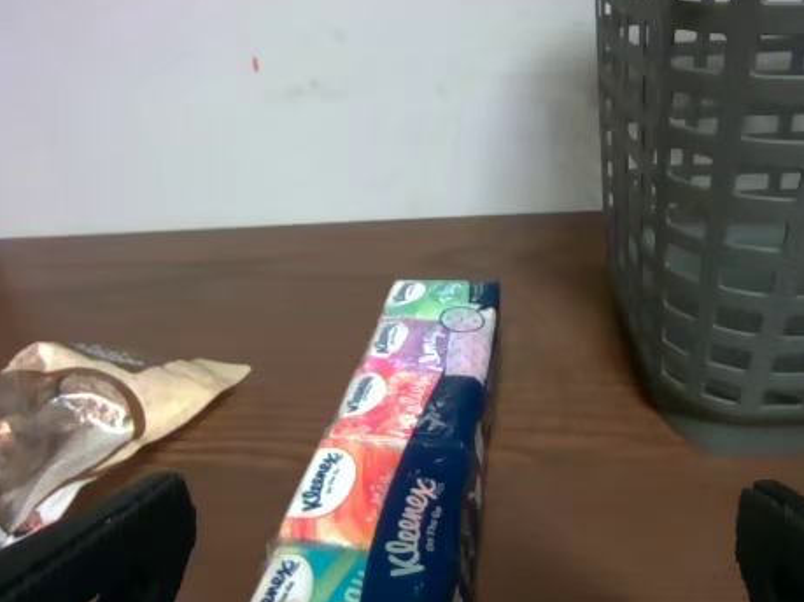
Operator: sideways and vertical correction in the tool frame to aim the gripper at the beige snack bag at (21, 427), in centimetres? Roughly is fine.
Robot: It's 24 cm to the left and 13 cm down.
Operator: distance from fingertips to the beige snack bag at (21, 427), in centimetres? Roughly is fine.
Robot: It measures 33 cm.
